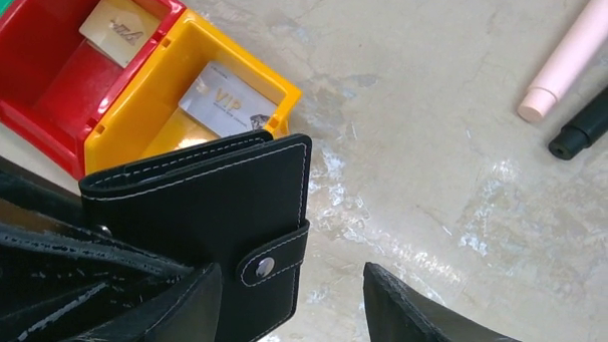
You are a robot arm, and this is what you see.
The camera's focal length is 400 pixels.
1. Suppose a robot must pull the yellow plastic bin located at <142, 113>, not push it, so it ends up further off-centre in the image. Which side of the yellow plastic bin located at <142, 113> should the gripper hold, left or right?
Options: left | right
left
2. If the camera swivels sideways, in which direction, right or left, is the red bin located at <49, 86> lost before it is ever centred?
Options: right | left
right
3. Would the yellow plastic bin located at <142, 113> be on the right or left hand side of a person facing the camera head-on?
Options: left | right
right
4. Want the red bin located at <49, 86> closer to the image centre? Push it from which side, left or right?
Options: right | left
left
